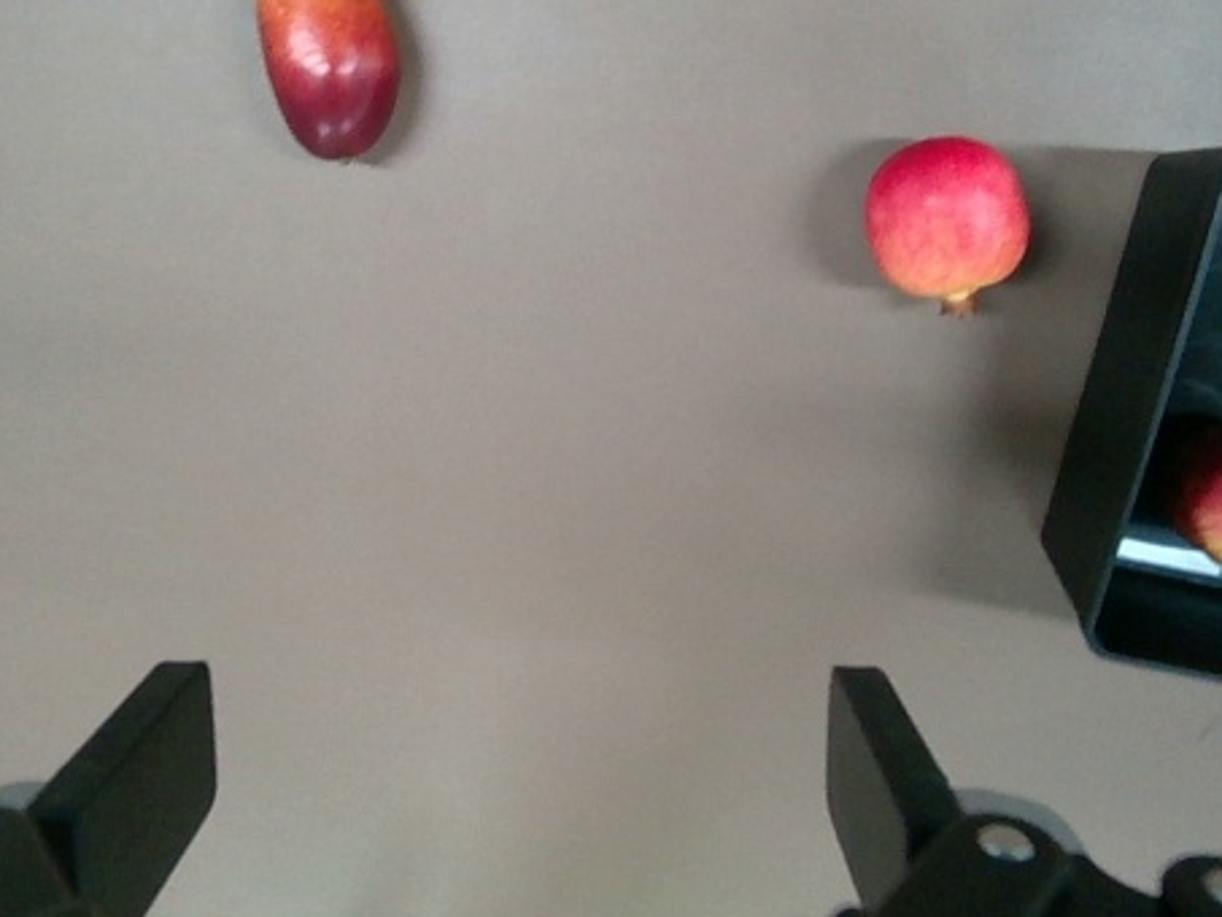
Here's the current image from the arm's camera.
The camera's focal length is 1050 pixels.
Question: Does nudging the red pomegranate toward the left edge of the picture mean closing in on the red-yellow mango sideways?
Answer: Yes

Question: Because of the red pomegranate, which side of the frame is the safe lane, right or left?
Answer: Left

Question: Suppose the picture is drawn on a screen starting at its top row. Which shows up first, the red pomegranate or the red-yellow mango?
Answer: The red-yellow mango

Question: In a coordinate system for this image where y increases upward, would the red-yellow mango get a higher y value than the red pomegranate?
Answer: Yes

